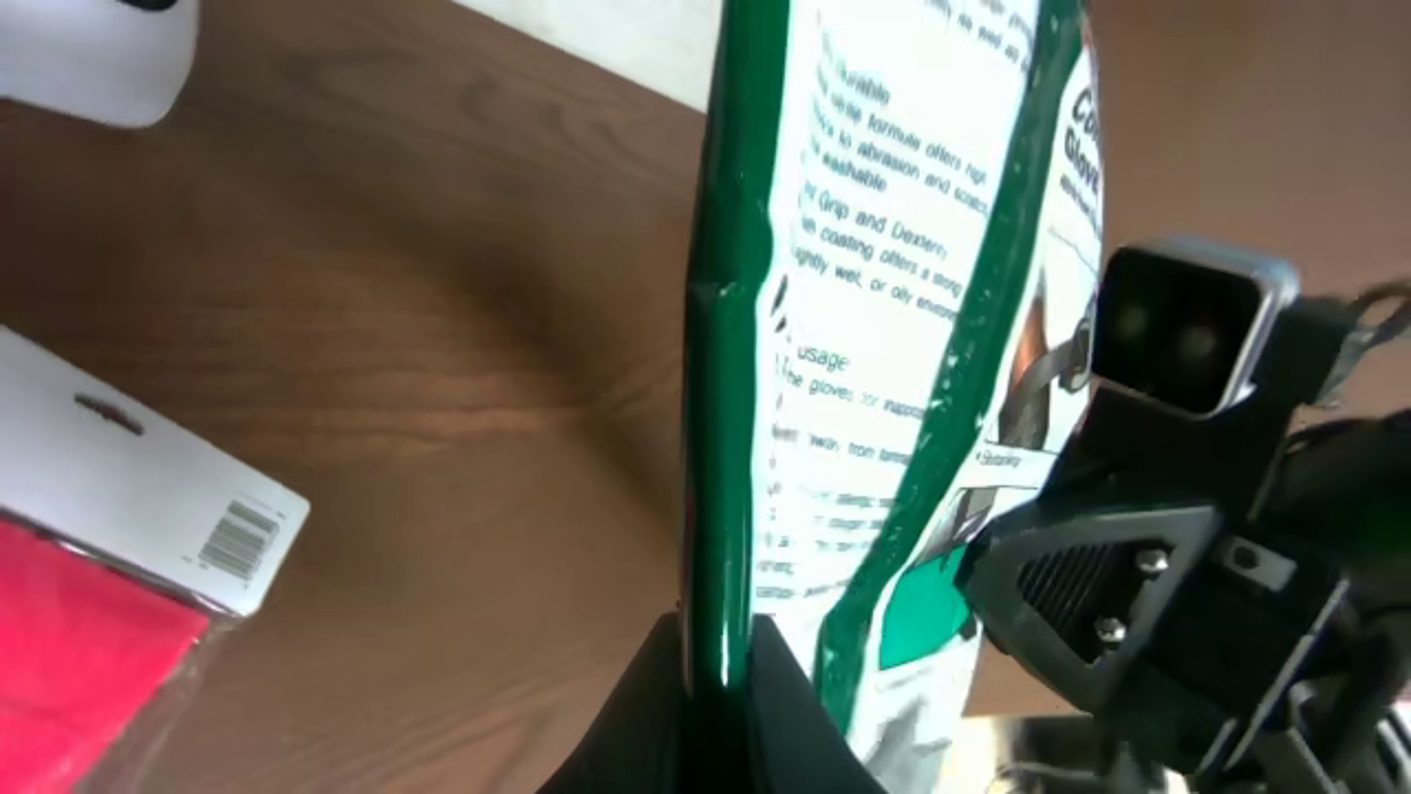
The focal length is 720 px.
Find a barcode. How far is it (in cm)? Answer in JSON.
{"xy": [237, 541], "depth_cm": 34.0}
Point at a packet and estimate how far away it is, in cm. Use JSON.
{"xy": [148, 528], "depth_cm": 31.2}
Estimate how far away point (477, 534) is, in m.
0.453
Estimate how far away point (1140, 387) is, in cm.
20.4
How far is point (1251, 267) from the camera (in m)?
0.186
